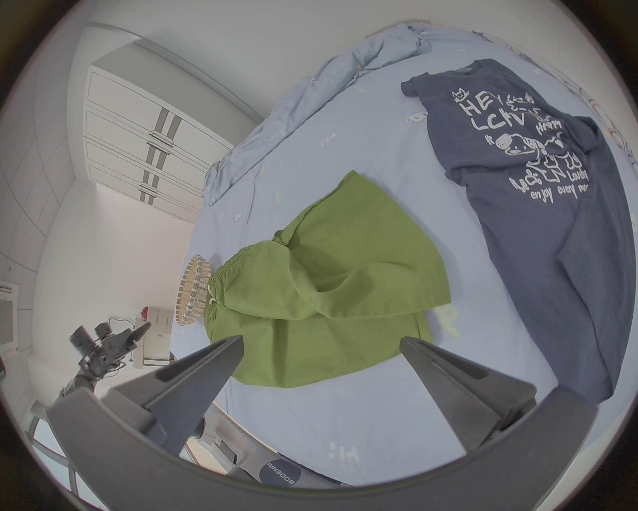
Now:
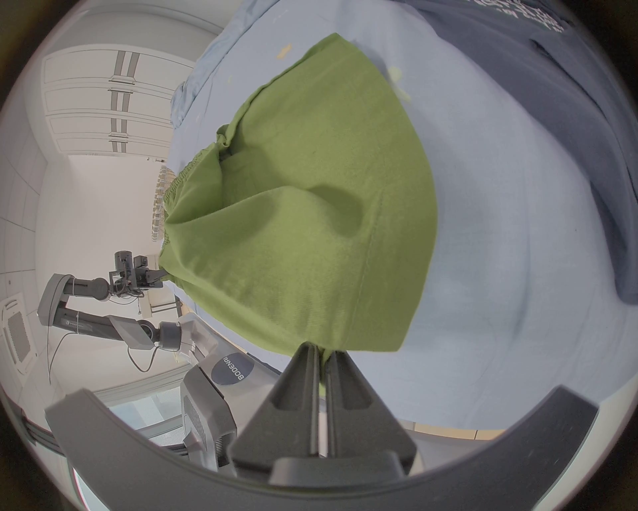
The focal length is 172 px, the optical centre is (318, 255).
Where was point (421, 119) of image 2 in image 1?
[465, 349]
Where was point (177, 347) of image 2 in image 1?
[199, 436]
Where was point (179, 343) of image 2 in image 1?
[201, 433]
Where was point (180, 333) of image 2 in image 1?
[203, 425]
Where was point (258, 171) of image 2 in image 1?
[339, 351]
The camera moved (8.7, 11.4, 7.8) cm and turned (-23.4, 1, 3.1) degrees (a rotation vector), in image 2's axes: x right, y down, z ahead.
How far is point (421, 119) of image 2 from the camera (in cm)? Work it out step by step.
Same point in image 1: (465, 349)
Lens distortion: too large to triangulate
Depth ≈ 8.1 cm
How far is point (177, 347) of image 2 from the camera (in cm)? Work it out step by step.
Same point in image 1: (199, 436)
Lens distortion: too large to triangulate
Depth ≈ 37.3 cm
